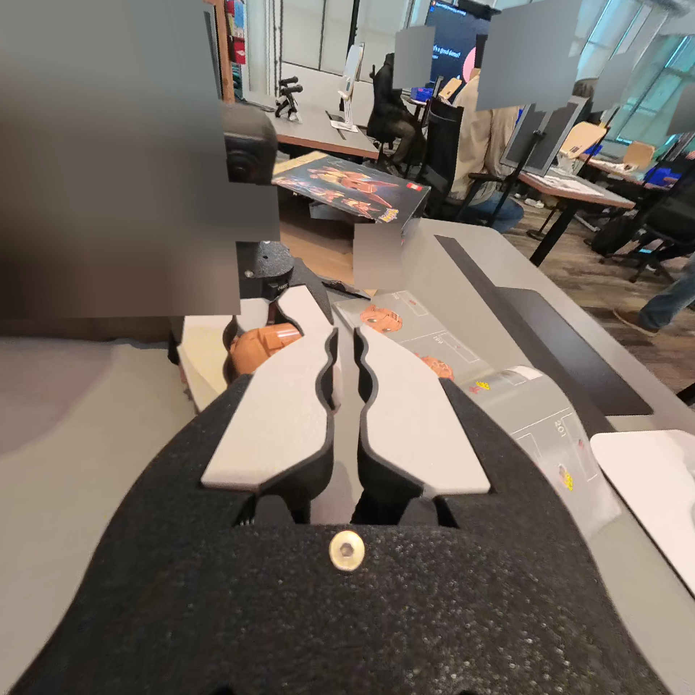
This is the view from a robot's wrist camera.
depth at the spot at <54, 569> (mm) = 165
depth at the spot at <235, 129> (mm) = 151
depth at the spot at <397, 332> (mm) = 363
